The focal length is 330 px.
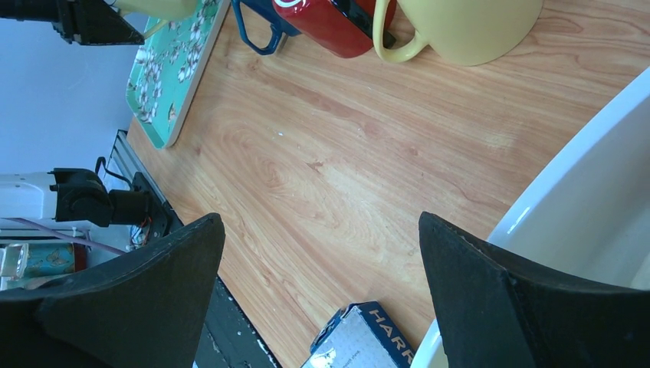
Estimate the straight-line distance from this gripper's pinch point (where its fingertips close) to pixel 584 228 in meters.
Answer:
0.149

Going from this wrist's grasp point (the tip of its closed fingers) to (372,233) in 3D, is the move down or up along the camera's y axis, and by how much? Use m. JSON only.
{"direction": "down", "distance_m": 0.028}

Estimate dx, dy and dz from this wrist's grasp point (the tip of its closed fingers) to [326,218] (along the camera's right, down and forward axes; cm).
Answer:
(1.0, 1.9, 18.3)

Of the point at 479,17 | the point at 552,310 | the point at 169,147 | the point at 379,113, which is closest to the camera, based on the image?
the point at 552,310

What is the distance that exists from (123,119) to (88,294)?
879 millimetres

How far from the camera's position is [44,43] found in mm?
649

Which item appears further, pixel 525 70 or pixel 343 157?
pixel 343 157

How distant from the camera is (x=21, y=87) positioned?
2.161 ft

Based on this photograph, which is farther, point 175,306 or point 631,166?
point 631,166

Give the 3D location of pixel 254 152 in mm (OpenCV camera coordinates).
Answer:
(-88, -38, 427)

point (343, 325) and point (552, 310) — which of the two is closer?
point (552, 310)

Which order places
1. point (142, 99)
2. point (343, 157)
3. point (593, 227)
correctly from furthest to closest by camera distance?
point (142, 99)
point (343, 157)
point (593, 227)

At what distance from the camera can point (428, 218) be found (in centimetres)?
13.7

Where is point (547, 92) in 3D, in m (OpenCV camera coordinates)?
(0.151, -0.060, 0.217)

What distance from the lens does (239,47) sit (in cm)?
48.2

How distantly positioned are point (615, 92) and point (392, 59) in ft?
0.495

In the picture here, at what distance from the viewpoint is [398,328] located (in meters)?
0.266

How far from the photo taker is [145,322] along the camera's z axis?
0.085 meters

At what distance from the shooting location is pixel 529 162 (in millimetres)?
219

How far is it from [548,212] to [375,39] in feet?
0.562

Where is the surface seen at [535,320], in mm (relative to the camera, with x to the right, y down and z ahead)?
(44, 29, 67)

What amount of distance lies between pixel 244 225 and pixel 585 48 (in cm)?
36.9

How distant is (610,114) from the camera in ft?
0.437

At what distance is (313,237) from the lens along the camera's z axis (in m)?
0.341

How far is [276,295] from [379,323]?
147mm

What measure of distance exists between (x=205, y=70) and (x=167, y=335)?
52.8 centimetres

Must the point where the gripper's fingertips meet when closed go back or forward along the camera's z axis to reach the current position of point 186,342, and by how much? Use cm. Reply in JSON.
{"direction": "back", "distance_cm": 3.9}
